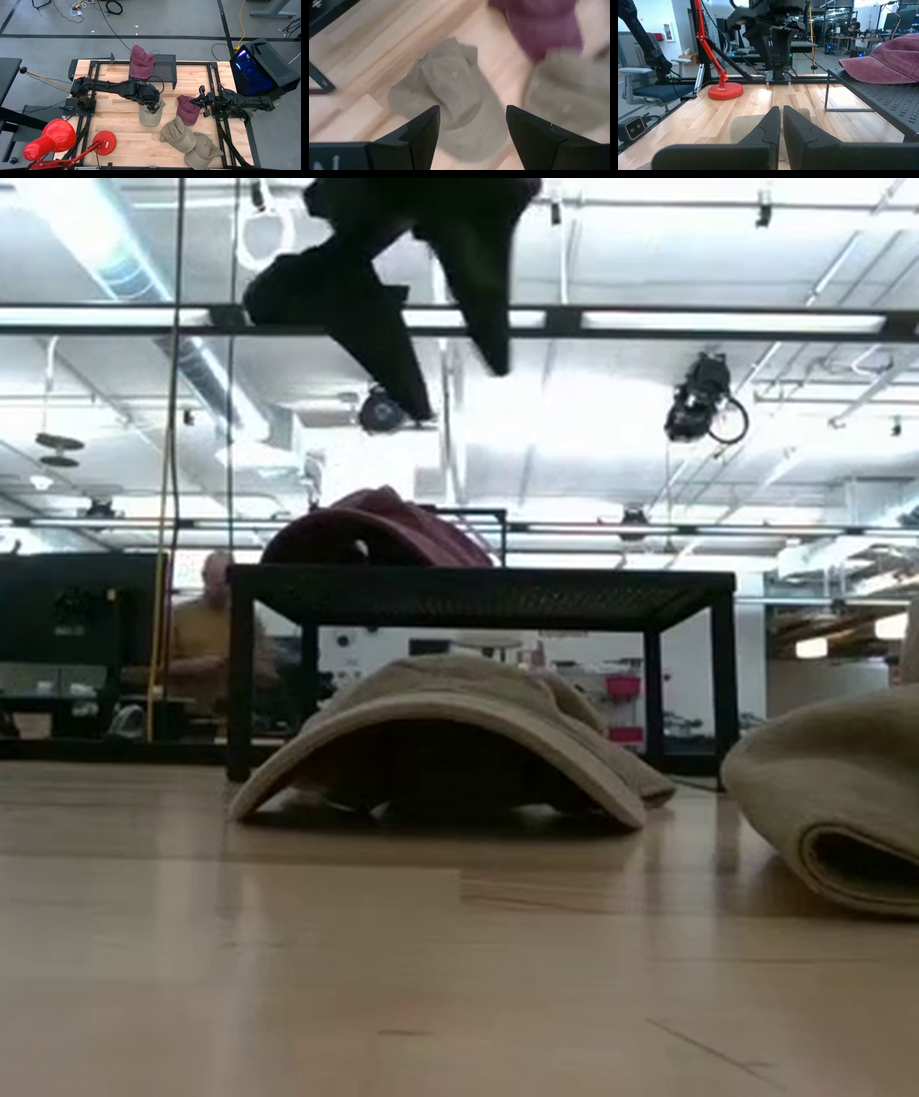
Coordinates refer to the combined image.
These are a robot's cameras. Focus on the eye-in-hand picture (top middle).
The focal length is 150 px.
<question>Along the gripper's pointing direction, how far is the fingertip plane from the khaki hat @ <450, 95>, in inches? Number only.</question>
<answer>4.8</answer>
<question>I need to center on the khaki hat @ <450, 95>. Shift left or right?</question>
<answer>left</answer>
